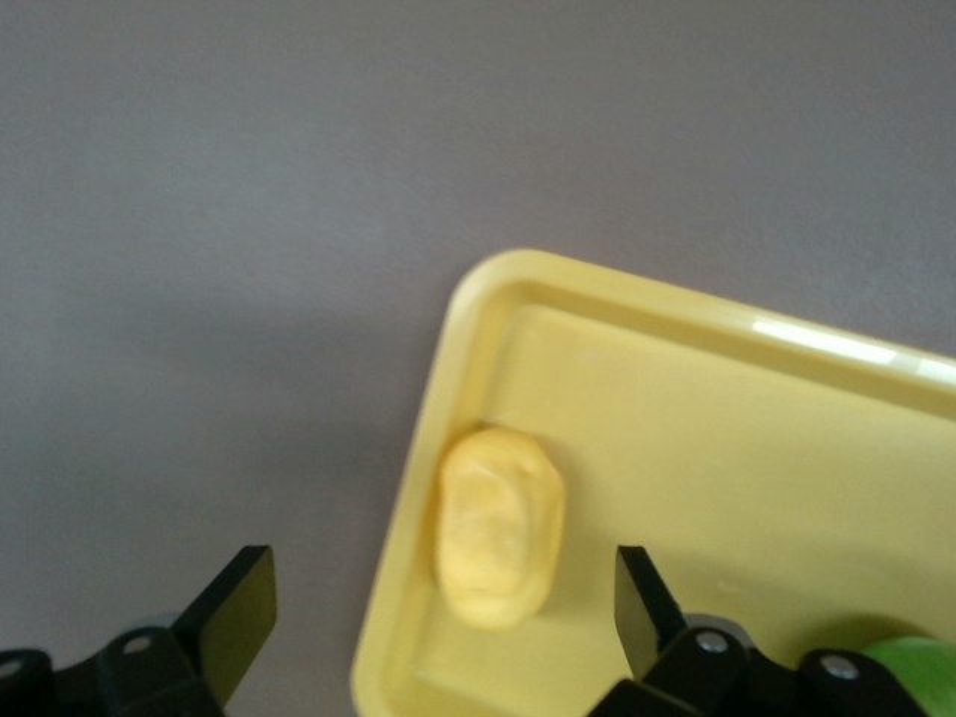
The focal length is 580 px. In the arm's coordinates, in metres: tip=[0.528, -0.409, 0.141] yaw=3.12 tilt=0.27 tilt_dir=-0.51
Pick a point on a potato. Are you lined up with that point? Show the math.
Potato: at (501, 523)
Spot straight below the gripper: (519, 501)
Gap right in the picture ≈ -0.009 m
Gap up in the picture ≈ -0.010 m
Picture right, in the arm's axes = (cos(yaw), sin(yaw)) = (cos(3.12), sin(3.12)) = (-1.000, 0.022)
Picture up, in the arm's axes = (-sin(yaw), cos(yaw)) = (-0.022, -1.000)
Move = gap right * picture right + gap up * picture up = -0.009 * (-1.000, 0.022) + (-0.010) * (-0.022, -1.000) = (0.009, 0.010) m
Target = tip + move = (0.528, -0.409) + (0.009, 0.010) = (0.537, -0.399) m
Distance to move = sqrt(0.009^2 + 0.010^2) = 0.013 m
Lined up (within 0.02 m)? 0.013 < 0.02, so yes
